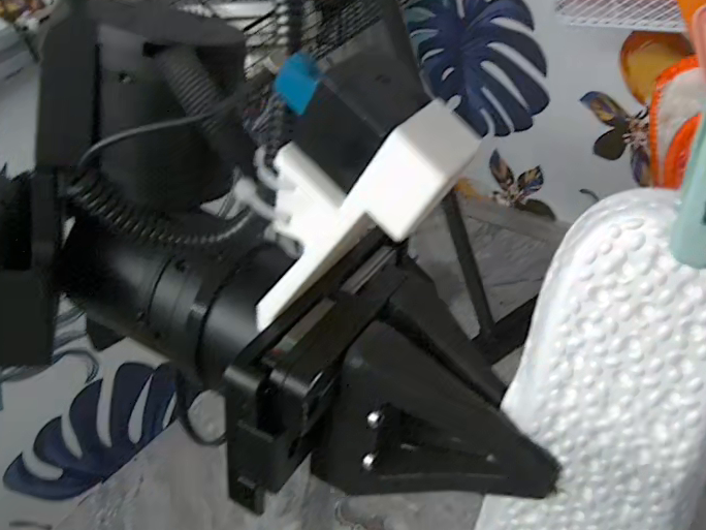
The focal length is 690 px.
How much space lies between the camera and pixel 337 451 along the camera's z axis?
27.6 cm

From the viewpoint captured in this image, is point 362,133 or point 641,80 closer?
point 362,133

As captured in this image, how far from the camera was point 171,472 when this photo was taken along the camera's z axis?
2.449ft

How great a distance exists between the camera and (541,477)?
0.808 ft

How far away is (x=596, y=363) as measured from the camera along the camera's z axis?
0.22 m

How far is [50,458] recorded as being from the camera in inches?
31.21

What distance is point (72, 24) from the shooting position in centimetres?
26.2

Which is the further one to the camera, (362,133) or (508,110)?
(508,110)

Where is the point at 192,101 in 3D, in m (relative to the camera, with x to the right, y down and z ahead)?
(-0.056, -0.056, 0.259)

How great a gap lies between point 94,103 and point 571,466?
21.4cm

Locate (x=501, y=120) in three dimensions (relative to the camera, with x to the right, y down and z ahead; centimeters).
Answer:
(18.7, -16.7, 83.5)

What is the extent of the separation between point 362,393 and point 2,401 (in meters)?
0.61

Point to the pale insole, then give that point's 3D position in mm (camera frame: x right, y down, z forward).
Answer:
(611,451), at (91, 60, 232)

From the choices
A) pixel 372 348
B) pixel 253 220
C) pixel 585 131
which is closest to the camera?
pixel 372 348

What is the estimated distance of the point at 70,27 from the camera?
0.860ft

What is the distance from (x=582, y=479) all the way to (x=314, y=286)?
0.387 ft

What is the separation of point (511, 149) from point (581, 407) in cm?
65.4

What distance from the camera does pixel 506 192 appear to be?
908mm
